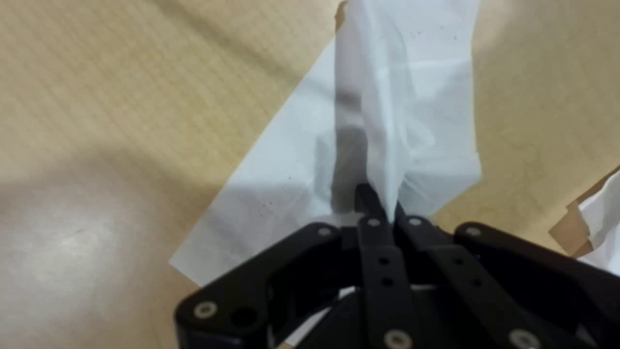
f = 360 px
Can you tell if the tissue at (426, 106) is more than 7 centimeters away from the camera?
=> Yep.
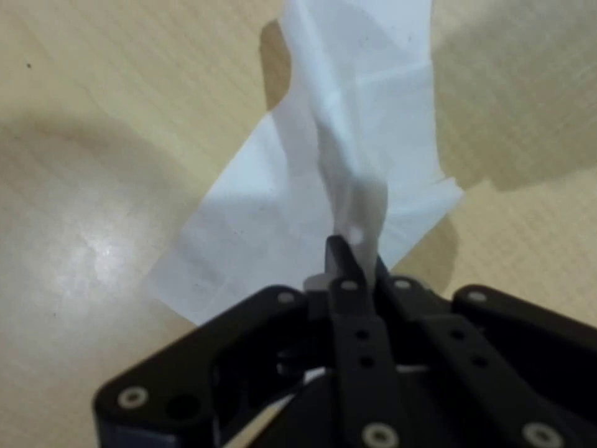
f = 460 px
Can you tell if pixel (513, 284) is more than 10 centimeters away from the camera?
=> Yep.
